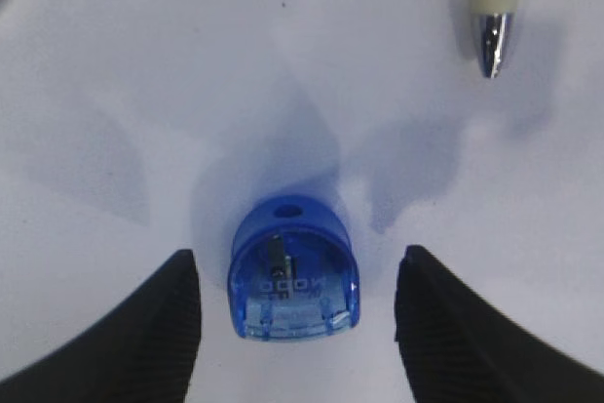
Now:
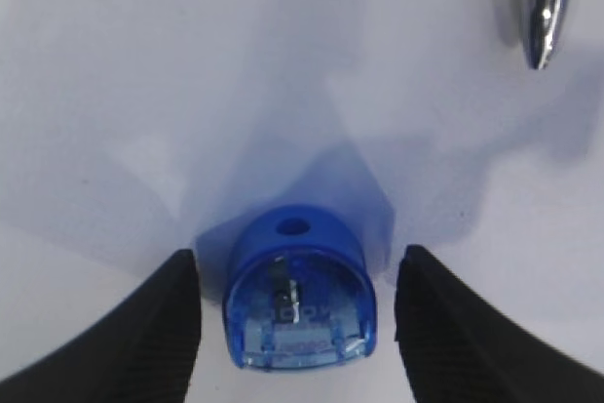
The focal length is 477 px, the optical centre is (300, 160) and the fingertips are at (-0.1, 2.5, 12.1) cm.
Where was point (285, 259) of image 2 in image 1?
[281, 237]
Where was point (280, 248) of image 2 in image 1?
[277, 227]
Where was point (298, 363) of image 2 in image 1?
[293, 334]
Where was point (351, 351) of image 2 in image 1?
[338, 323]
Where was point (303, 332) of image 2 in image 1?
[297, 306]
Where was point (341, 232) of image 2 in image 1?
[330, 217]
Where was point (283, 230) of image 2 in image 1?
[280, 214]
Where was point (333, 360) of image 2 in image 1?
[323, 331]
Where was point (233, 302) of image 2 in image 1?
[236, 276]
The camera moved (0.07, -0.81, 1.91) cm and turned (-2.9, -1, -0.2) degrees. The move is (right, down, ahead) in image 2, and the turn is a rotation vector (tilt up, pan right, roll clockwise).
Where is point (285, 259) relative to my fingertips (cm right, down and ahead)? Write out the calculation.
Match in image 1: (281, 237)
Lens distortion: small
Corrected for the turn = (281, 237) rotated by (2.9, 1, 0.2) degrees = (289, 212)
Disparity in y = 212 - 259 = -47 px
Pixels from centre = 212 - 160 = 52 px
Depth = (focal length * move down - pixels from centre * move ahead) / disparity = (477 * (-0.81) - 52 * 1.91) / (-47) = (-386.37 - 99.32) / (-47) = -485.69 / (-47) = 10.3 cm
Right of the camera = (x - centre x) * depth / focal length = (285 - 300) * 10.3 / 477 = -0.3 cm
Down from the camera = (y - centre y) * depth / focal length = (259 - 160) * 10.3 / 477 = 2.1 cm
From the fingertips = (right, down, depth) - fingertips = (-0.3, 2.1, 10.3) - (-0.1, 2.5, 12.1) = (-0.2, -0.4, -1.8) cm
Would closing now pinch that exact spot? maybe
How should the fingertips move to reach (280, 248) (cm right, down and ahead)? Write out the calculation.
Match in image 1: (277, 227)
Lens distortion: small
Corrected for the turn = (277, 227) rotated by (2.9, 1, 0.2) degrees = (285, 202)
Disparity in y = 202 - 248 = -46 px
Pixels from centre = 202 - 160 = 42 px
Depth = (focal length * move down - pixels from centre * move ahead) / disparity = (477 * (-0.81) - 42 * 1.91) / (-46) = (-386.37 - 80.22) / (-46) = -466.59 / (-46) = 10.1 cm
Right of the camera = (x - centre x) * depth / focal length = (280 - 300) * 10.1 / 477 = -0.4 cm
Down from the camera = (y - centre y) * depth / focal length = (248 - 160) * 10.1 / 477 = 1.9 cm
From the fingertips = (right, down, depth) - fingertips = (-0.4, 1.9, 10.1) - (-0.1, 2.5, 12.1) = (-0.3, -0.6, -2.0) cm
Would closing now pinch that exact spot? maybe
